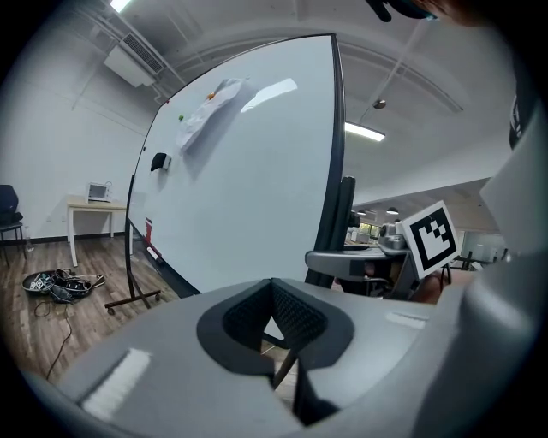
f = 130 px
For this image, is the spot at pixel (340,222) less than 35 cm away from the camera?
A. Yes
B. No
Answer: A. Yes
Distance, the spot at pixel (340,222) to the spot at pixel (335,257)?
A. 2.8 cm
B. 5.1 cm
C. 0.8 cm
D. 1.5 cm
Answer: B. 5.1 cm
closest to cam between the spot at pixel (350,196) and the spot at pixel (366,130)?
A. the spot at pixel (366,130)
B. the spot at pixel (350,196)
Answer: B. the spot at pixel (350,196)
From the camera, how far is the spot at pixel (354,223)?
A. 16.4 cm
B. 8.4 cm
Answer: A. 16.4 cm
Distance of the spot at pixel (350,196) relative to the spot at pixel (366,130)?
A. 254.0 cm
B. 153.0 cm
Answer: A. 254.0 cm
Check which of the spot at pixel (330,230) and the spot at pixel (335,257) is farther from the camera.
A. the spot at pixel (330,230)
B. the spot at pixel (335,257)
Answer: A. the spot at pixel (330,230)
